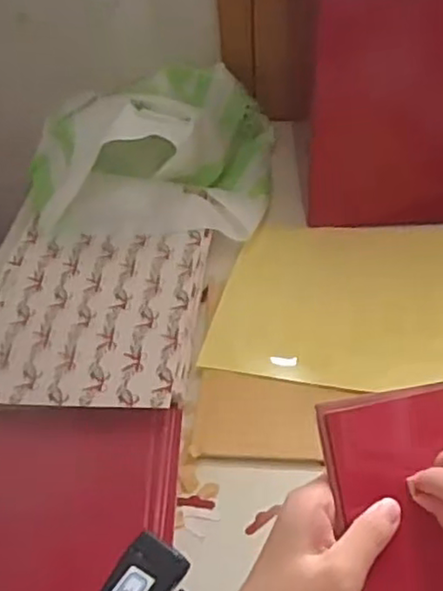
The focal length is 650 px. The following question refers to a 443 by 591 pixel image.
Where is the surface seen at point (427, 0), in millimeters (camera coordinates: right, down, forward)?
(230, -328, 718)

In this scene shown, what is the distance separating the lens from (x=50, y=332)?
0.53m

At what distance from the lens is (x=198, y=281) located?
1.866 feet

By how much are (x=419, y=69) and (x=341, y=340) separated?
378 millimetres

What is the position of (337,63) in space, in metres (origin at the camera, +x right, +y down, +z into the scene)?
(0.135, -0.270, 0.755)

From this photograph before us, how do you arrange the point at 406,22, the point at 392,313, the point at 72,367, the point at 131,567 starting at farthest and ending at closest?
1. the point at 406,22
2. the point at 392,313
3. the point at 72,367
4. the point at 131,567

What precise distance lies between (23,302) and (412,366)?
32.7 centimetres

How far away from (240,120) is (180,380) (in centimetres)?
38.3

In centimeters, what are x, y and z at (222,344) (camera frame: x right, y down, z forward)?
(0.1, 4.1, 54.2)

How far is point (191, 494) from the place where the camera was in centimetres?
44.3

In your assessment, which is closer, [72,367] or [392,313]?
[72,367]

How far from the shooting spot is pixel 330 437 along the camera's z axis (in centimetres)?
33.4

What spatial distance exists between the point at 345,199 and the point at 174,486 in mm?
459

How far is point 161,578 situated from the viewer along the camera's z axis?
0.983ft

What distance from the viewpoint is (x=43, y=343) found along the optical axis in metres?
0.52

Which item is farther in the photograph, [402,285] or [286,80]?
[286,80]

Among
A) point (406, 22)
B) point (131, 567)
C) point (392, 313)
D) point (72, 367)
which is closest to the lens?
point (131, 567)

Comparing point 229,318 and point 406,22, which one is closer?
point 229,318

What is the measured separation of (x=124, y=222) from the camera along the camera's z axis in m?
0.63

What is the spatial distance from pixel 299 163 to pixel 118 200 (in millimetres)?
237

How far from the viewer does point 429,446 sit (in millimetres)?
349

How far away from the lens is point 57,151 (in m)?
0.63

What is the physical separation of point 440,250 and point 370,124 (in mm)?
230
